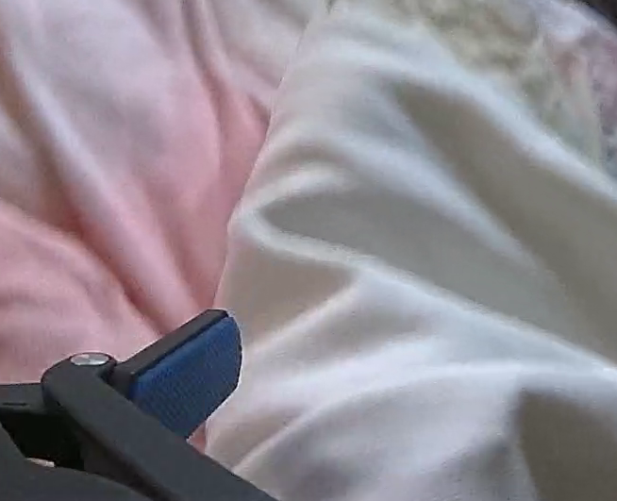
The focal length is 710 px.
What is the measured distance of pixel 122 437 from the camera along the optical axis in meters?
0.085

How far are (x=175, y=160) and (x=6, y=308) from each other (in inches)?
4.27

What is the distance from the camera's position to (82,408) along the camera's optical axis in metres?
0.092

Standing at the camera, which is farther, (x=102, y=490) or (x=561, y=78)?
(x=561, y=78)

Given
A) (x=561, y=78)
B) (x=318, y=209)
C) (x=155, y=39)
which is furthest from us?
(x=561, y=78)

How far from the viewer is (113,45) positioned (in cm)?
31.2

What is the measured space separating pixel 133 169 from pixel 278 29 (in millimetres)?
155

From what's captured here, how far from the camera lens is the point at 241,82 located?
356 mm

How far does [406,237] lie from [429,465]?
0.367 ft

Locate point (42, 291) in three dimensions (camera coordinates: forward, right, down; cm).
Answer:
(23.7, -9.5, 1.7)

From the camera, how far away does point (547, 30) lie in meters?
0.566

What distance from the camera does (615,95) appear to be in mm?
570

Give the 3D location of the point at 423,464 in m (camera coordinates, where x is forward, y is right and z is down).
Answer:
(0.173, 0.027, 0.055)

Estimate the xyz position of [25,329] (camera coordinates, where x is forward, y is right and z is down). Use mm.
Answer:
(228, -98, 29)

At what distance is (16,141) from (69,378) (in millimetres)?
189

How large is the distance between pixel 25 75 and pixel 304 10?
0.205 metres

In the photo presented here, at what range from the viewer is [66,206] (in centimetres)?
26.3

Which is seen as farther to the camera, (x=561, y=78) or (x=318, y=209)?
(x=561, y=78)

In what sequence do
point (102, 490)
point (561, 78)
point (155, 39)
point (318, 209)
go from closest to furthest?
point (102, 490) < point (318, 209) < point (155, 39) < point (561, 78)

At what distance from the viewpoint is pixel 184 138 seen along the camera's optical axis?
31.5 cm

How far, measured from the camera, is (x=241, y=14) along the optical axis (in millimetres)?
384

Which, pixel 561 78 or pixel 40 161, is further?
pixel 561 78

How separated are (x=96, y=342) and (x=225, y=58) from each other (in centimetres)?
18.0
